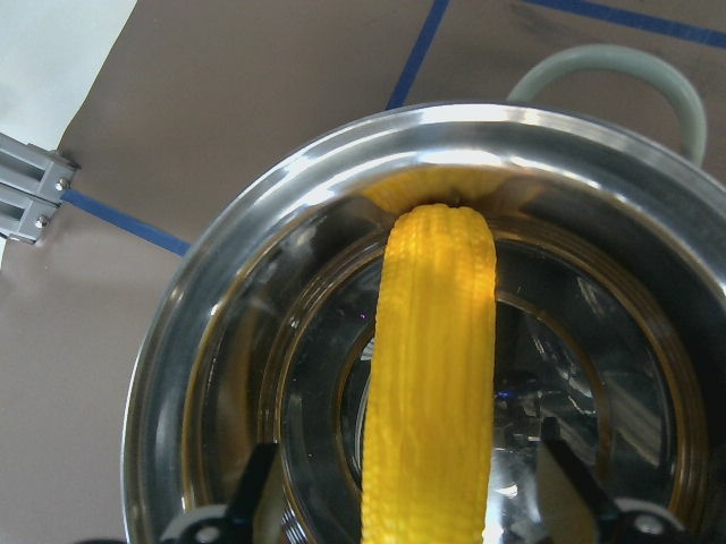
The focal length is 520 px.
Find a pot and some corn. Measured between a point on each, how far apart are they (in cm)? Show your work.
Pot: at (608, 226), depth: about 19.7 cm
Corn: at (429, 413), depth: about 18.7 cm
Offset in the image plane: about 9.6 cm
Depth offset = 19.7 - 18.7 = 1.0 cm
Total distance = sqrt(offset in the image plane^2 + depth offset^2) = sqrt(9.6^2 + 1.0^2) = 9.7 cm
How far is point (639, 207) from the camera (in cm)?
18.1
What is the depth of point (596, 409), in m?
0.244
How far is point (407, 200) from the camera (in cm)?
22.4
